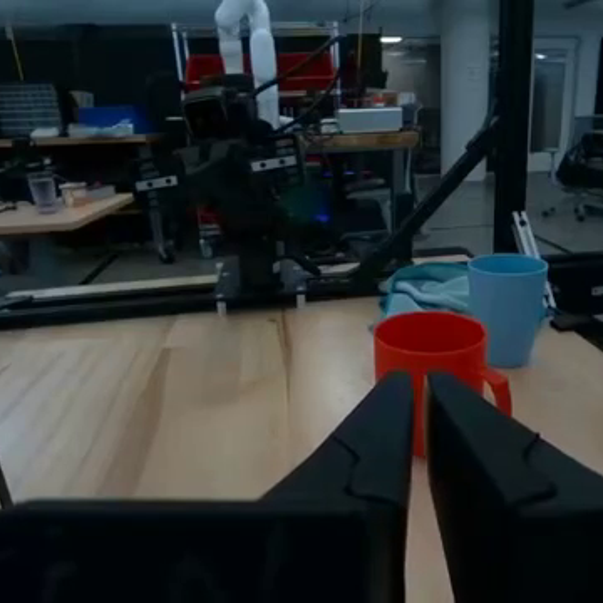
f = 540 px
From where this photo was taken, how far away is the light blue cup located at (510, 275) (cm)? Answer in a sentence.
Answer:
The camera is separated from the light blue cup located at (510, 275) by 50.8 centimetres.
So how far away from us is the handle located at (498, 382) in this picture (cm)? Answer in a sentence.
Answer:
The camera is separated from the handle located at (498, 382) by 36.1 centimetres.
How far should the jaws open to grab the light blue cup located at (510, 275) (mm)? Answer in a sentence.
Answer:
The light blue cup located at (510, 275) is approximately 72 millimetres in width.
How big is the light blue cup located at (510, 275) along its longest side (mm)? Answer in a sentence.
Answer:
The longest visible dimension of the light blue cup located at (510, 275) is 118 millimetres.
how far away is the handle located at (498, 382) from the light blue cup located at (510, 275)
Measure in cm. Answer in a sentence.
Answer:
Going straight from the light blue cup located at (510, 275) to the handle located at (498, 382) covers 17.3 centimetres.
